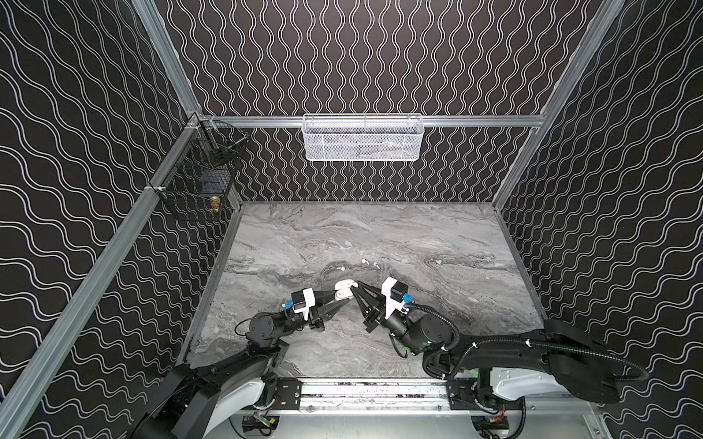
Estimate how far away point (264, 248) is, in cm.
107.1
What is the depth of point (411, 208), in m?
1.22
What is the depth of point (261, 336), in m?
0.58
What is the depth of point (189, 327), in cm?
92.8
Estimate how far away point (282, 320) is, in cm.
63.3
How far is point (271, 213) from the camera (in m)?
1.19
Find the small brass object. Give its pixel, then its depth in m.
(215, 199), 0.836 m
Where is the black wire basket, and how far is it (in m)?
(201, 175), 0.927 m
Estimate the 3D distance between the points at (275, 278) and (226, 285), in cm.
17.4
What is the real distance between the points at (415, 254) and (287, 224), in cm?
54.0
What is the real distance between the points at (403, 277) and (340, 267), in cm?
23.3
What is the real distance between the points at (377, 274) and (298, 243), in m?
0.34
